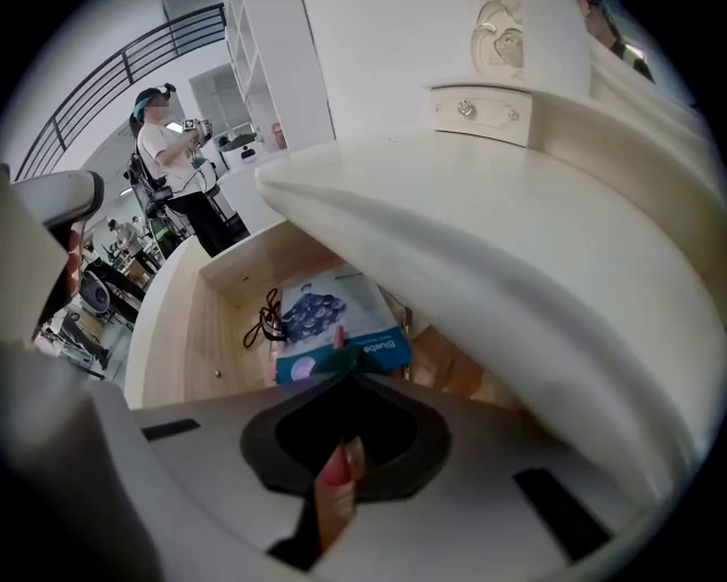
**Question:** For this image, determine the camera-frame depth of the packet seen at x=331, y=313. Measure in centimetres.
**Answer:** ~17.4 cm.

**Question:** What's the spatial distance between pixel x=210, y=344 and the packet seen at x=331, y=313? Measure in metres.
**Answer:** ~0.121 m.

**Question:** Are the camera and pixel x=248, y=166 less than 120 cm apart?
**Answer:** Yes.

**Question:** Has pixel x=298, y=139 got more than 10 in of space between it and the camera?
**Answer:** Yes.

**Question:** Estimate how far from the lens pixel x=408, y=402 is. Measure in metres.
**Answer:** ~0.065 m.

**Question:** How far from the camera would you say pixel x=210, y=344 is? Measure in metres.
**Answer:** ~0.126 m.

